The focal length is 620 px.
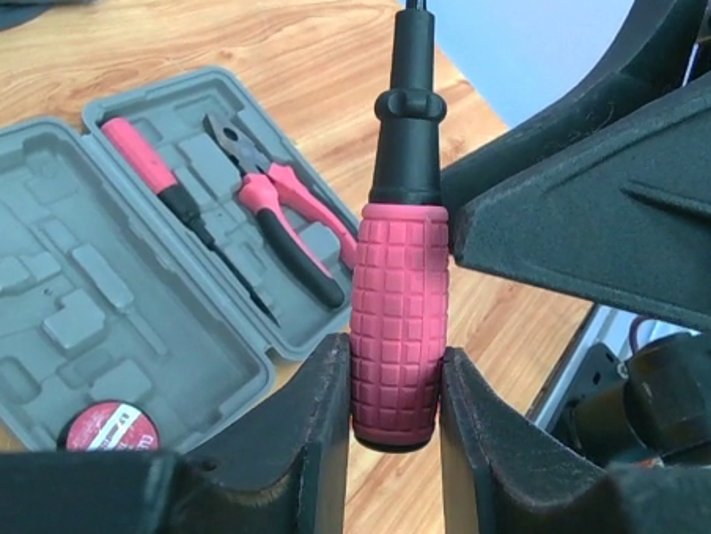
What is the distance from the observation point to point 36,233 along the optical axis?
34.4cm

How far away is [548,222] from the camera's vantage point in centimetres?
11.4

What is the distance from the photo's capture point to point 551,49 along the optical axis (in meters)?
0.650

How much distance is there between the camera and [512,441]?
0.085m

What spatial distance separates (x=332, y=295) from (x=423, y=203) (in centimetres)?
28.1

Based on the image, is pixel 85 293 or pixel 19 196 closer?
pixel 85 293

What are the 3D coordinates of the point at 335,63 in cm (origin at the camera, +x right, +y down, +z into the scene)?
(-1.7, -18.3, 56.2)

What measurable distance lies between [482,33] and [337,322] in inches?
17.44

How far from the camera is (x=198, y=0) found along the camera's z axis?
0.509 metres

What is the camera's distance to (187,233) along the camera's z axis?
0.370 meters

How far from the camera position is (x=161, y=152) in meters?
0.401

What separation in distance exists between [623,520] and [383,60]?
608 mm

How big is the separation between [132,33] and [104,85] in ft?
0.192

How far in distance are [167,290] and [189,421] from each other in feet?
0.257

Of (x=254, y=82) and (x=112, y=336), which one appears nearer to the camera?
(x=112, y=336)

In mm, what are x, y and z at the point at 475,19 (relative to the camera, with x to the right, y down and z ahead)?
(135, -276, 683)

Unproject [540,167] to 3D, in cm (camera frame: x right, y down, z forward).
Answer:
(3.6, -1.9, 11.6)

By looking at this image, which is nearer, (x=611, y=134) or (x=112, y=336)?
(x=611, y=134)

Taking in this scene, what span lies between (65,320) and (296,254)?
0.144 m

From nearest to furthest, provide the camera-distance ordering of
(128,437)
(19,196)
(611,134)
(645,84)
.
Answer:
(611,134) < (645,84) < (128,437) < (19,196)

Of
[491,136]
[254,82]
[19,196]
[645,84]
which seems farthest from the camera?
[491,136]

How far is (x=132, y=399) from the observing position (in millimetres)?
317

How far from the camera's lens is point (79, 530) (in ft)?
0.106
